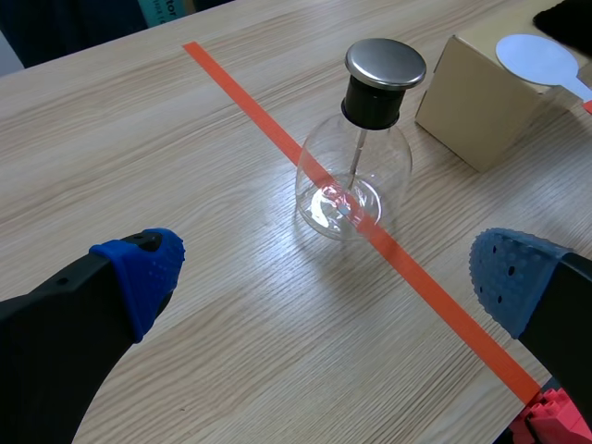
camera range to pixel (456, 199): 35.8 centimetres
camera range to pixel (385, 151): 25.8 centimetres
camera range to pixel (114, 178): 35.1 centimetres
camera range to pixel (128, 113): 39.7 centimetres
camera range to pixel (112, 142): 37.4 centimetres
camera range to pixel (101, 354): 8.2 centimetres
